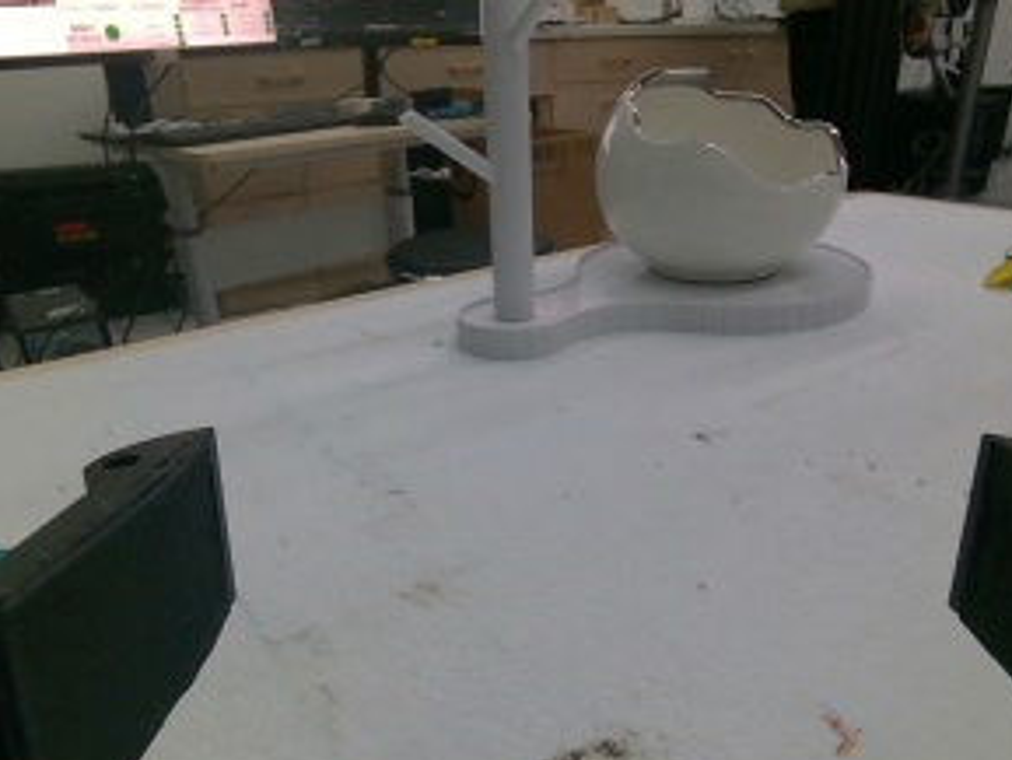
1. How wide should I open the fingers to get around the white bowl at pixel [723, 173]?
The white bowl at pixel [723, 173]: about 12.6 centimetres.
